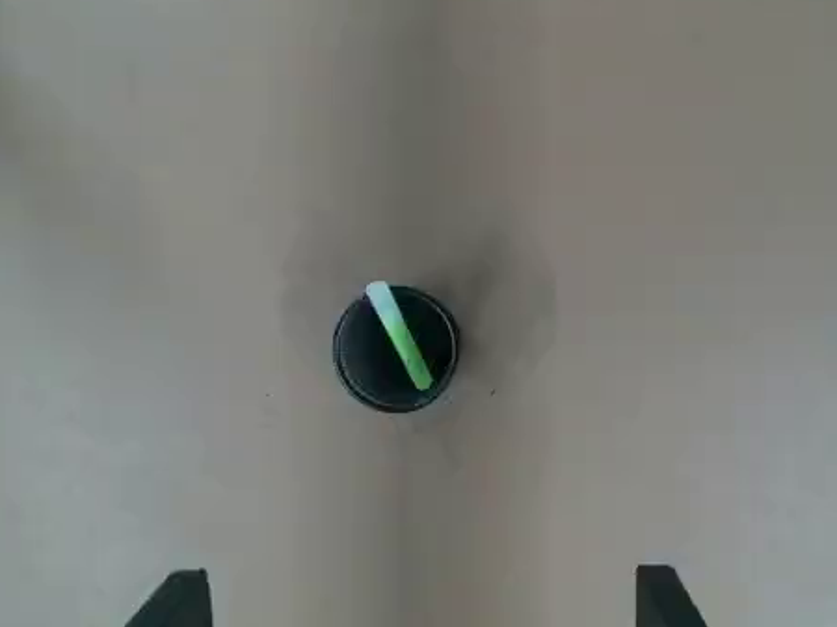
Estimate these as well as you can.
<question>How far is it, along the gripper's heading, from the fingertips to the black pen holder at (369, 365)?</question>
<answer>36.3 cm</answer>
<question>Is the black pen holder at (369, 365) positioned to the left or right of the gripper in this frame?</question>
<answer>Left</answer>
